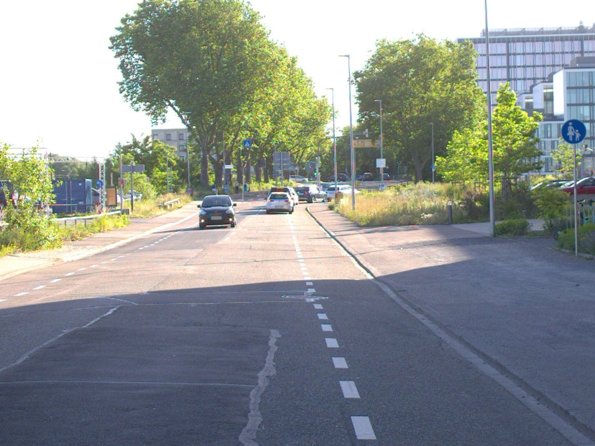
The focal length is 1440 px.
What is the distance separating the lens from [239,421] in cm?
992

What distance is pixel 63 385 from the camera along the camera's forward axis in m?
11.6

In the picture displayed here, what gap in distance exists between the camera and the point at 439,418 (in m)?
10.4

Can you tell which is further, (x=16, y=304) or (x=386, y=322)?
(x=16, y=304)

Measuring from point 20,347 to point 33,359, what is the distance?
1.49 metres

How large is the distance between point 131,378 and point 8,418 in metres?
2.21

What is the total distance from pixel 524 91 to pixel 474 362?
55.0m

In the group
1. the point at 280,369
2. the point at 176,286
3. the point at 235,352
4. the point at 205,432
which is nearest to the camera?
the point at 205,432

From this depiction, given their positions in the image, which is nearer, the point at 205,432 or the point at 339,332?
the point at 205,432

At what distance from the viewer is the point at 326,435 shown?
954 centimetres

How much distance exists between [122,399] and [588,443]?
348cm

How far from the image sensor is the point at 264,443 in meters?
9.15

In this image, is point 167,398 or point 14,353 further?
point 14,353

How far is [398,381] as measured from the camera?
12562 millimetres

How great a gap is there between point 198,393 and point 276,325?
7.21m

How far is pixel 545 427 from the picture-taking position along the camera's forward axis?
33.7 ft

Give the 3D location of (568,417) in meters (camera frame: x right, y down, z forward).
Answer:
(2.00, 1.43, 10.62)

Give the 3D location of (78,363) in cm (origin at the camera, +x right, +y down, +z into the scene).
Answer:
(-199, 126, 1306)

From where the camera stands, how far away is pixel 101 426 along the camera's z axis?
960cm

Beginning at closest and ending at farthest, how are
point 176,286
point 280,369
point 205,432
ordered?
point 205,432 → point 280,369 → point 176,286

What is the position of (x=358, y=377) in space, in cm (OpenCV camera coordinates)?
(54, 137, 1290)

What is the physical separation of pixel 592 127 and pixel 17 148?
23173 mm

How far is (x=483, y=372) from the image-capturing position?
1386cm
